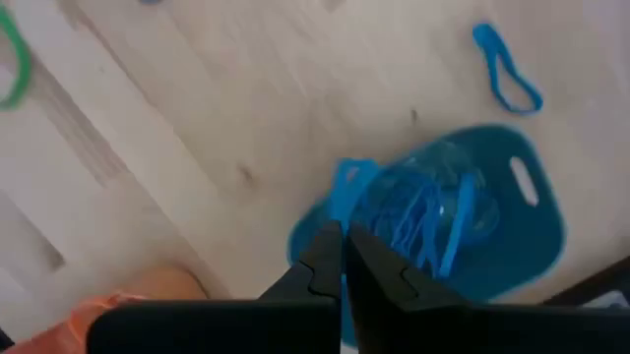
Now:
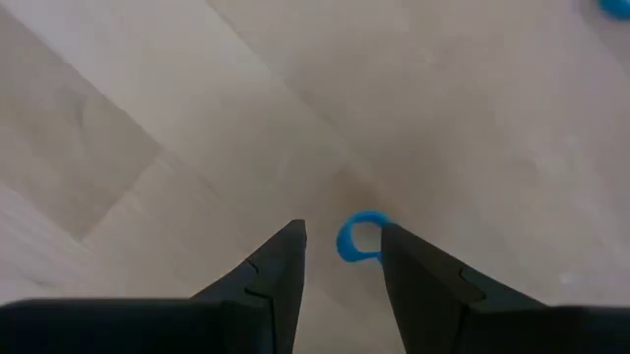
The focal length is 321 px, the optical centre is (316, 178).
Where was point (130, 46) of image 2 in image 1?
out of view
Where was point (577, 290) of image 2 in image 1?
[596, 111]
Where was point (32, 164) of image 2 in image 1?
out of view
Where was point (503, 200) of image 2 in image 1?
[564, 40]
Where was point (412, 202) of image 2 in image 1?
[512, 29]
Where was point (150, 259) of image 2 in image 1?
[362, 31]
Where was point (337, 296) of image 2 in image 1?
[456, 78]
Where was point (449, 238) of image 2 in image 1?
[527, 57]
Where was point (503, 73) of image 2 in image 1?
out of view
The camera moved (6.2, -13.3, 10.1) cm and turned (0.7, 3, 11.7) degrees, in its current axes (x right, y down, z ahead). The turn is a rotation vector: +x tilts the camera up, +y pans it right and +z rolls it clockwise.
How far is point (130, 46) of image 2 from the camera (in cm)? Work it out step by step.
Match in image 1: out of view, so can't triangulate
Depth by eye ≈ 10.6 cm
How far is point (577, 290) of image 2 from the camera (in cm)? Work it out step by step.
Match in image 1: (596, 111)
Lens distortion: small
Without the rotation = (596, 111) rotated by (-0.7, -3, -11.7) degrees = (549, 67)
Parallax in y = 67 − 290 = -223 px
Pixels from centre = 67 − 178 = -111 px
Depth = (focal length × move down − pixels from centre × move ahead) ÷ parallax = (321 × (-13.3) − (-111) × 10.1) ÷ (-223) = (-4269.3 − (-1121.1)) ÷ (-223) = -3148.2 ÷ (-223) = 14.1 cm
